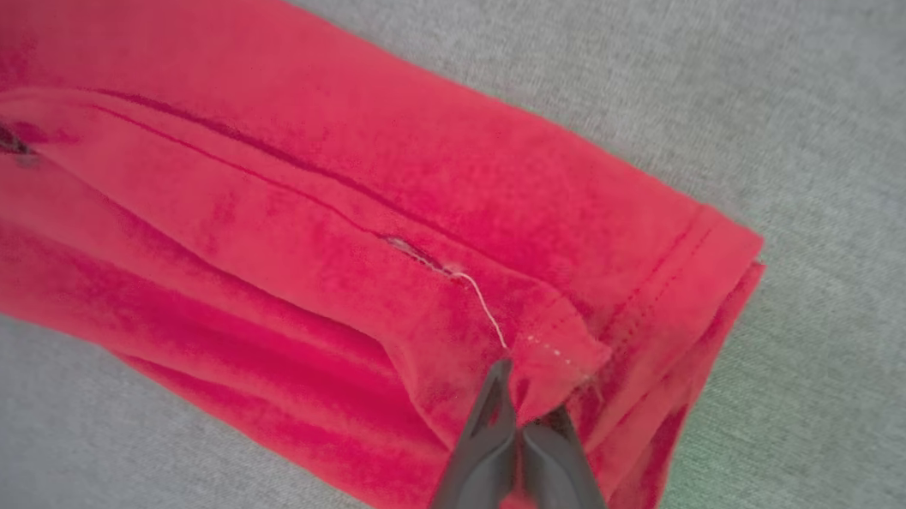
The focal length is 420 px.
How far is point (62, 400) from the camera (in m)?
0.145
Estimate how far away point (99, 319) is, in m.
0.121
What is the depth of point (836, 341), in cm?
11.7
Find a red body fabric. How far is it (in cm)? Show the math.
Position in the image: (257, 154)
Opposite edges: (234, 425), (399, 60)
Size in pixels = sqrt((399 - 234)^2 + (425 - 60)^2) = 401 px
Real size ≈ 11.7 cm
Distance from the camera = focal length * real size / size in pixels = 420 * 11.7 / 401 = 12.3 cm
